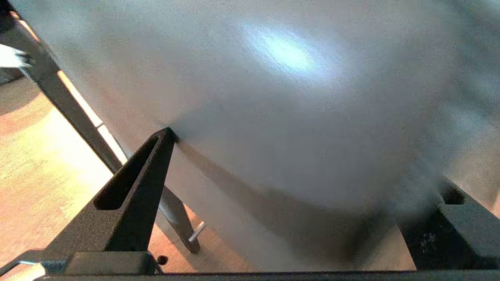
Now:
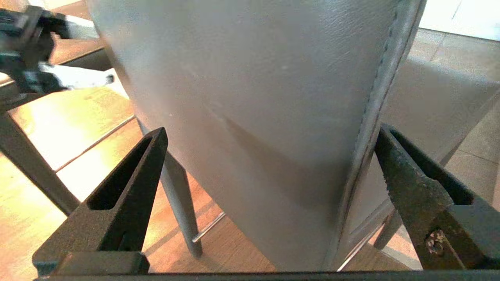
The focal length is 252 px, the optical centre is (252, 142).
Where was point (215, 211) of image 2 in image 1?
hidden
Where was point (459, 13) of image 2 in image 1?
out of view
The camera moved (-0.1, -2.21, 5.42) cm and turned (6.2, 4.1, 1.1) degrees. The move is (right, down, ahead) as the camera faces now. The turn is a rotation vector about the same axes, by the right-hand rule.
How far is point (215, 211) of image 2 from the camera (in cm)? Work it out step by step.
Same point in image 1: hidden, so can't triangulate
Depth by eye ≈ 85.5 cm
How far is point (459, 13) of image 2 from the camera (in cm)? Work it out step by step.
Same point in image 1: out of view, so can't triangulate
Depth by eye ≈ 154.3 cm
